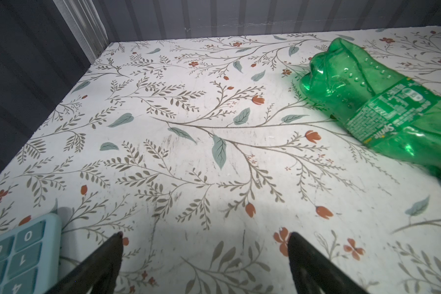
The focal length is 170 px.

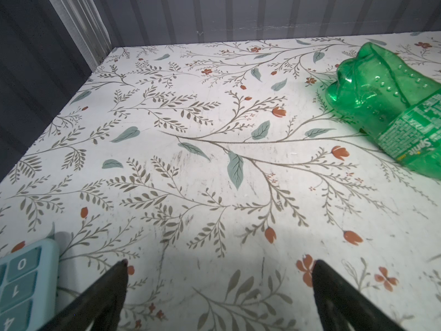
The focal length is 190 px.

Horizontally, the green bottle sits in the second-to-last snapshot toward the right.
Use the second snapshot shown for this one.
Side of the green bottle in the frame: right.
